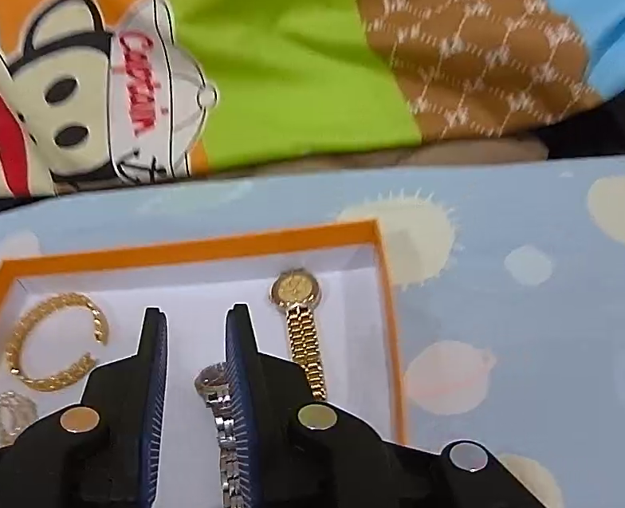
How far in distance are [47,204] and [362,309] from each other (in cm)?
24.3

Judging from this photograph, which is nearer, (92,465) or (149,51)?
(92,465)

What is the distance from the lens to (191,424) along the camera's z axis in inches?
7.86

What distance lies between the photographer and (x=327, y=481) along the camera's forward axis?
0.072 m

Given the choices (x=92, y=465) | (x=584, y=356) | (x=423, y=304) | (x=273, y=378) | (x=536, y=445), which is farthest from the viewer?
(x=423, y=304)

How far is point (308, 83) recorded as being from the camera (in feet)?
1.147

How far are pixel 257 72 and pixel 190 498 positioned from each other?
11.43 inches

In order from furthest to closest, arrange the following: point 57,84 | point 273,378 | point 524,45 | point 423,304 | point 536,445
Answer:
point 57,84
point 524,45
point 423,304
point 536,445
point 273,378

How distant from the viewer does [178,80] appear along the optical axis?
13.92 inches

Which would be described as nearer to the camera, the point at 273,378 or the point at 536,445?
the point at 273,378

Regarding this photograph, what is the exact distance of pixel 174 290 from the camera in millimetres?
250

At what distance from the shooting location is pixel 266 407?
88 mm

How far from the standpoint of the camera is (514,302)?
0.217 meters

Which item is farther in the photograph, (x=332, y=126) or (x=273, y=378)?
(x=332, y=126)

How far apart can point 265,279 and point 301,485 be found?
0.177m

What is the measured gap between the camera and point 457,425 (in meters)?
0.185

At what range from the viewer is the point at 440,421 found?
0.615 ft

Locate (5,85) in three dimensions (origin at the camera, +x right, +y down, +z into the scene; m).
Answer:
(-0.233, -0.129, 0.310)

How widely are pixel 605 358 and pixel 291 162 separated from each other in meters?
0.242

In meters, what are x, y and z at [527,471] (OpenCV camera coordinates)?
(0.087, 0.083, 0.165)

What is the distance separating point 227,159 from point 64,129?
129 millimetres

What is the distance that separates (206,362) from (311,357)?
0.049 metres

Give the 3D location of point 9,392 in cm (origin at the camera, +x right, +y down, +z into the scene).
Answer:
(-15.2, 7.7, 21.4)
